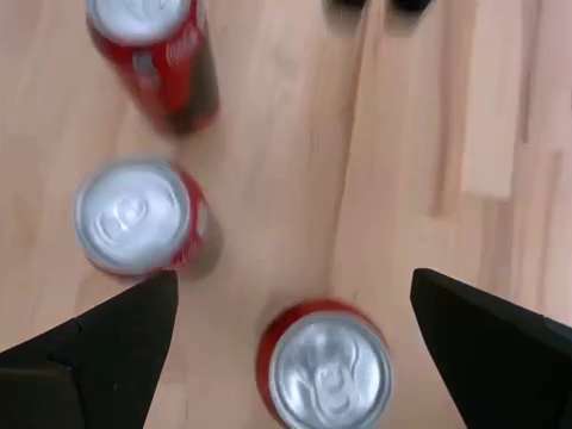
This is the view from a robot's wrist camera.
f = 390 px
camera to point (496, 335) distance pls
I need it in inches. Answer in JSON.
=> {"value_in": 3.0}
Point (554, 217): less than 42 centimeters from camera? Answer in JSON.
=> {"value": true}
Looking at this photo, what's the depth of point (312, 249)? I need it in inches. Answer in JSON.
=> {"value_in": 11.9}
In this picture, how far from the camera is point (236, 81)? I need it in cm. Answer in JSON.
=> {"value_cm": 32.3}
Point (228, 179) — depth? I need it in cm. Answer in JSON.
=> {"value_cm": 30.7}
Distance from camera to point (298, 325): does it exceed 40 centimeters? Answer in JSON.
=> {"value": false}
